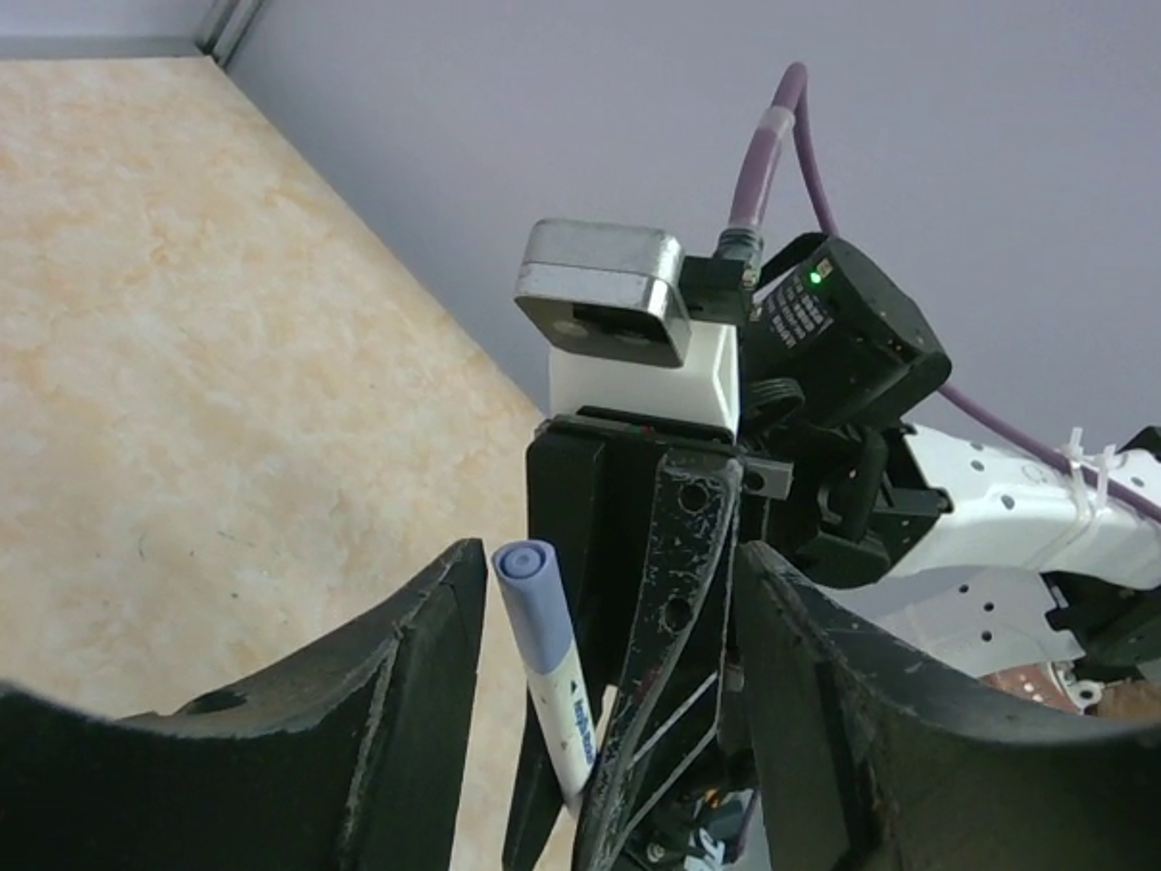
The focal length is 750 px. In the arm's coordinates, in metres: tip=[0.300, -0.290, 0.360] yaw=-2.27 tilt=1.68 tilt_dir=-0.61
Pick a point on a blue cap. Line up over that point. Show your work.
Blue cap: at (527, 568)
Where the gripper would land: (569, 592)
Gap right in the picture ≈ -0.014 m
Gap up in the picture ≈ -0.005 m (measured in the arm's xy plane; from this camera angle, the point appears above the landing spot)
Picture right, in the arm's axes = (cos(yaw), sin(yaw)) = (cos(-2.27), sin(-2.27)) = (-0.644, -0.765)
Picture up, in the arm's axes = (-sin(yaw), cos(yaw)) = (0.765, -0.644)
Move = gap right * picture right + gap up * picture up = -0.014 * (-0.644, -0.765) + (-0.005) * (0.765, -0.644) = (0.005, 0.014) m
New position = tip + move = (0.300, -0.290) + (0.005, 0.014) = (0.305, -0.276) m
Length of the move = sqrt(0.005^2 + 0.014^2) = 0.015 m
Lined up already (within 0.02 m)? 0.015 < 0.02, so yes
